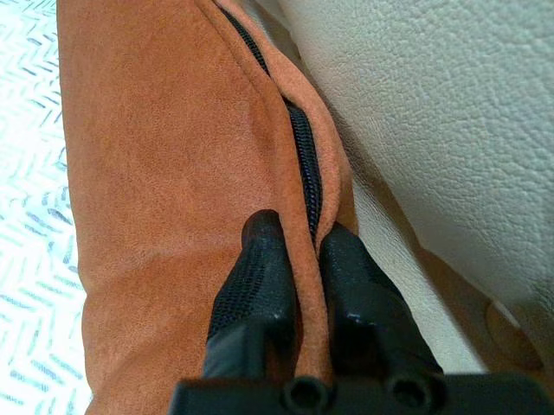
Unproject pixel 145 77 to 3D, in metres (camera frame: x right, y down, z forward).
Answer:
(-0.052, -0.050, 0.137)

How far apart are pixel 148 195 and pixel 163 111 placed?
32 millimetres

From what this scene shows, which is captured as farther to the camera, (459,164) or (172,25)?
(172,25)

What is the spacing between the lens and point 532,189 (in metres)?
0.079

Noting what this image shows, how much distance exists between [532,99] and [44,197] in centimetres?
35.0

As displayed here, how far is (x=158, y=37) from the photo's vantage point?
13.3 cm

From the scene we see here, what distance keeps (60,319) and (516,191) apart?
28.3 cm

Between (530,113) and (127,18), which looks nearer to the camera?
(530,113)

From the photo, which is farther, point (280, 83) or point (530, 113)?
point (280, 83)

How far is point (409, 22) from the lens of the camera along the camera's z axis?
0.089 meters

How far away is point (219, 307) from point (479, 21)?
0.261ft

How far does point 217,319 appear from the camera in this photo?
0.061m

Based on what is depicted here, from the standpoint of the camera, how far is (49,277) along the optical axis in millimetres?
266

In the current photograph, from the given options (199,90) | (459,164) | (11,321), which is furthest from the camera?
(11,321)

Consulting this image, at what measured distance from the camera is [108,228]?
14.7 cm

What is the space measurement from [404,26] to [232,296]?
3.17 inches

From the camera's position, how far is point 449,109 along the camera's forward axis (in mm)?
88

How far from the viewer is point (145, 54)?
13.7 centimetres

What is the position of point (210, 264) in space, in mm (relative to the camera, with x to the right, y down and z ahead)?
(-22, 20, 113)

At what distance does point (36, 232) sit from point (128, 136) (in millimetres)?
210

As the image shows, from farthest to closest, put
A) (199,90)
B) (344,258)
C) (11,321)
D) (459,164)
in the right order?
1. (11,321)
2. (199,90)
3. (459,164)
4. (344,258)

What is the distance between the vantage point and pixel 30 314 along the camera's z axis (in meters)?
0.252

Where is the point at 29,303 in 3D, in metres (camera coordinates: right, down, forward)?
(-0.183, 0.074, 0.256)
